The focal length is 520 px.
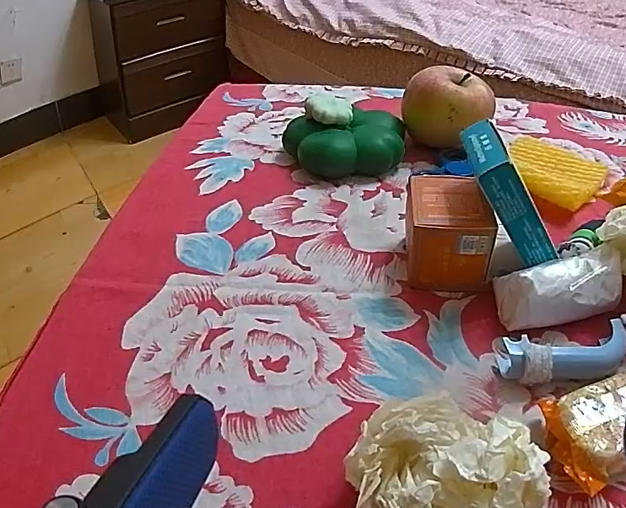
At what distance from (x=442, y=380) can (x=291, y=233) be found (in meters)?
0.138

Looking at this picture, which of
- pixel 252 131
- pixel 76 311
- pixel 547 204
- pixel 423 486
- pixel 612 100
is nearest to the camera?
pixel 423 486

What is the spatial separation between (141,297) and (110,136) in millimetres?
1626

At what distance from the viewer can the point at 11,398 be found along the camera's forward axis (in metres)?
0.232

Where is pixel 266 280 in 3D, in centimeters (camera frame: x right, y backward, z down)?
(-2.7, -29.4, 1.5)

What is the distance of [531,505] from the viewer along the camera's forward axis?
14.7cm

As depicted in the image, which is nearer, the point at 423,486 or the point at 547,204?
the point at 423,486

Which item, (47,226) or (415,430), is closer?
(415,430)

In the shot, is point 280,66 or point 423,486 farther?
point 280,66

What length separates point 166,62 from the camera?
158.3cm

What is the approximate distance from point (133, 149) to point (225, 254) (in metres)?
1.459

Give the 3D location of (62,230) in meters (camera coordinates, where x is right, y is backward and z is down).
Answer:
(-0.691, -1.298, -0.062)

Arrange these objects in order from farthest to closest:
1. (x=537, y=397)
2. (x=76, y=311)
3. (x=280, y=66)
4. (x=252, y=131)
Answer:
(x=280, y=66)
(x=252, y=131)
(x=76, y=311)
(x=537, y=397)

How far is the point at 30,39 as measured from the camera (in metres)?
1.544

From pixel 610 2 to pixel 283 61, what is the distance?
1.118m

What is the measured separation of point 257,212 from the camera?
345 mm

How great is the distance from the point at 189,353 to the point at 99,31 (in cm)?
166.9

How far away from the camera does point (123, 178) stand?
1480mm

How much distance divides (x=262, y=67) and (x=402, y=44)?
0.591 metres

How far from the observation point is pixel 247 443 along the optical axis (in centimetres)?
21.2

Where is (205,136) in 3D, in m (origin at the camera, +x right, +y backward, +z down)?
(-0.097, -0.443, -0.102)

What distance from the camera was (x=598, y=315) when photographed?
255mm

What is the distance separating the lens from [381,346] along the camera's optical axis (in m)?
0.251
